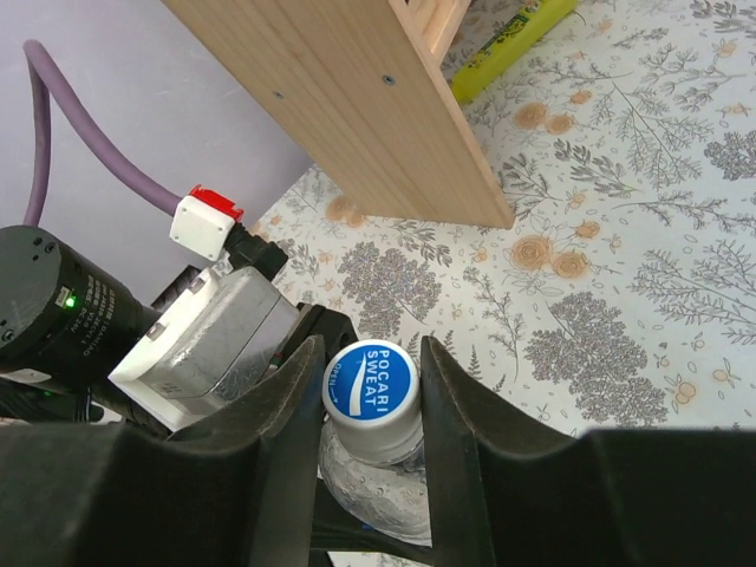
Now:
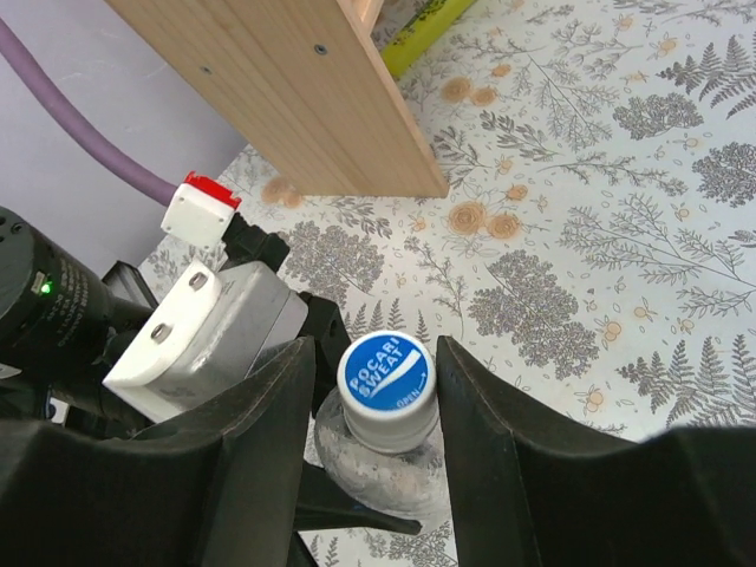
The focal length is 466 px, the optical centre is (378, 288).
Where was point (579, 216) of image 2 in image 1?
[656, 261]
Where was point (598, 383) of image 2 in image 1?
hidden
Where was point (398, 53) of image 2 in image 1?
[472, 76]
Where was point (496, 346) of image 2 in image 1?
[552, 394]
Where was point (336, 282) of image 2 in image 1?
[390, 307]
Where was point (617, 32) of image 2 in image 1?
[716, 59]
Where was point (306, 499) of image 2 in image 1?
moved
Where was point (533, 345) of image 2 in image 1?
[592, 397]
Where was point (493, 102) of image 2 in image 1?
[569, 130]
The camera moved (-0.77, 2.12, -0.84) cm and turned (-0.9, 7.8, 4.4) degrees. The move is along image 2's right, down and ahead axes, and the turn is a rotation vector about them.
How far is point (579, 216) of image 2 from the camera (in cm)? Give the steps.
Same point in image 1: (656, 261)
Lens distortion: small
With the camera's turn undone = (656, 261) rotated by (0.9, -7.8, -4.4) degrees = (573, 238)
Shift in y = 238 - 216 = 22 px
Pixels from centre = 238 - 288 = -50 px
Depth = (focal length * move down - pixels from centre * move ahead) / shift = (466 * 2.12 - (-50) * (-0.84)) / 22 = (987.92 - 42) / 22 = 945.92 / 22 = 43.0 cm
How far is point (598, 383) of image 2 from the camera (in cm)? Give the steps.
Same point in image 1: hidden, so can't triangulate
Estimated depth ~ 36.9 cm
